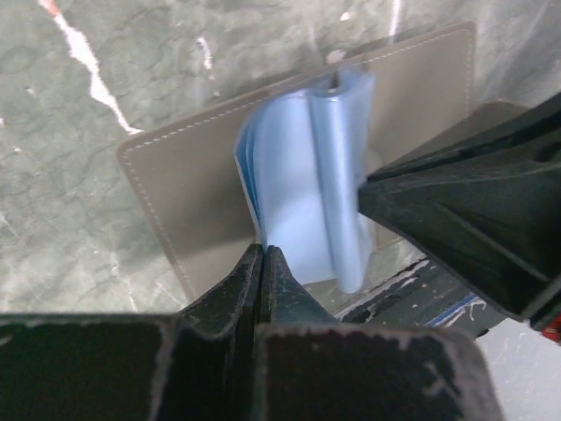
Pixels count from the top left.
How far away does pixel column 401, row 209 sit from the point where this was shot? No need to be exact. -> 0.15 m
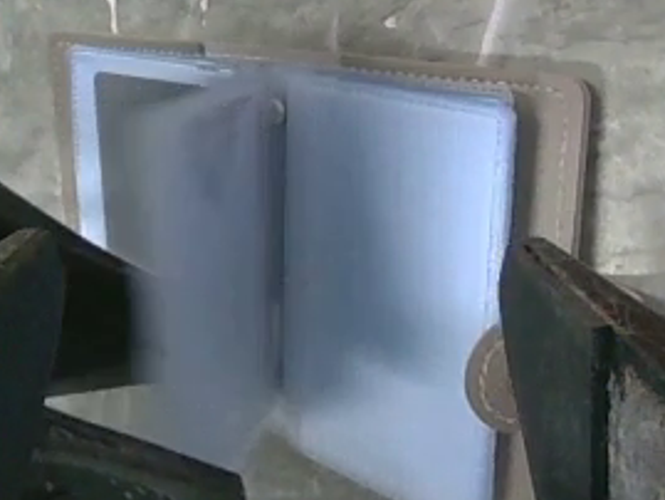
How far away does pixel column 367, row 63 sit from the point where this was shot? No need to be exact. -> 0.22 m
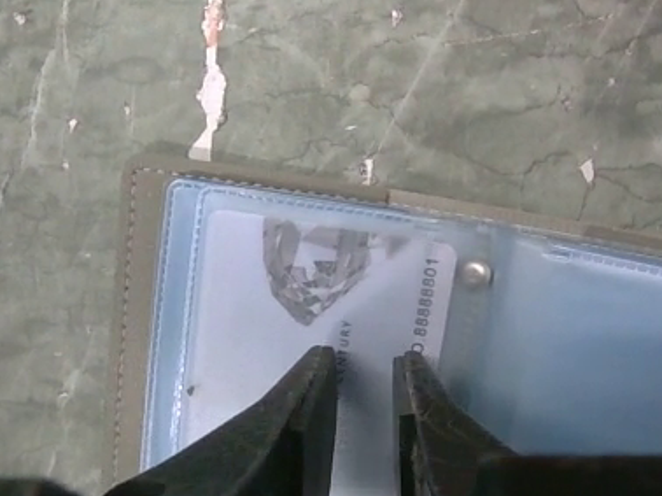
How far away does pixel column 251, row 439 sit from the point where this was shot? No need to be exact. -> 0.09 m
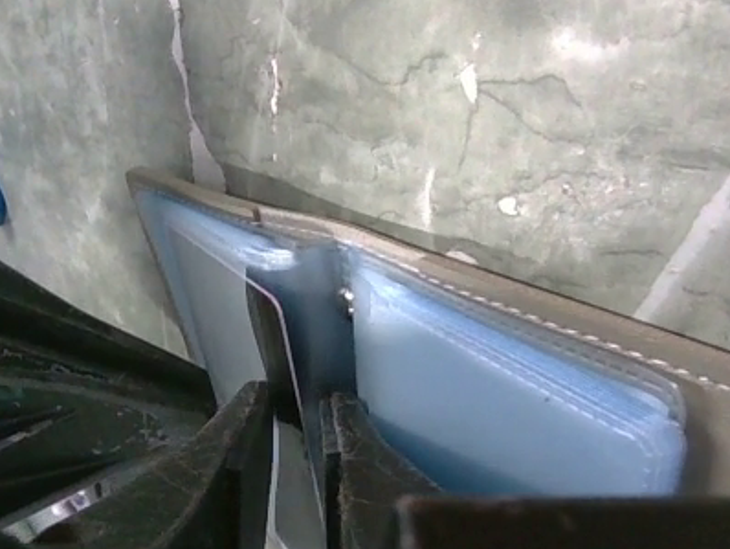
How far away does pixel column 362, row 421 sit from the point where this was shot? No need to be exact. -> 0.12 m
